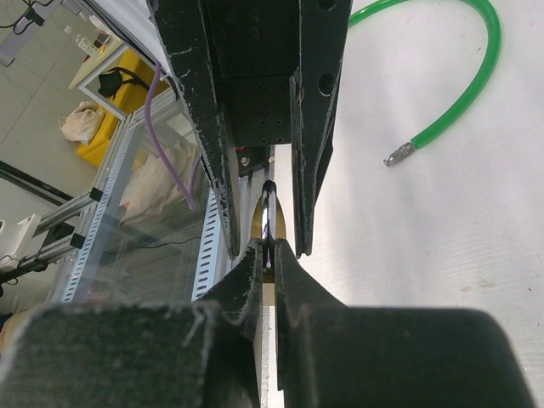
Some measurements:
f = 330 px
Which lies at the greater depth: point (112, 121) or point (391, 68)?
A: point (112, 121) B: point (391, 68)
Answer: A
Which lies at the greater depth: point (508, 253) or point (270, 165)?
A: point (270, 165) B: point (508, 253)
Answer: A
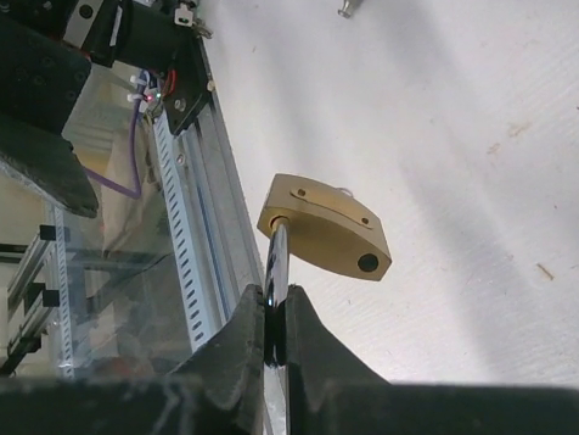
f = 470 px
Which lies at the greater depth: point (569, 223) or point (400, 343)?
A: point (569, 223) B: point (400, 343)
Answer: B
Which lies at the greater depth: point (17, 252) or point (178, 120)?
A: point (17, 252) B: point (178, 120)
Answer: A
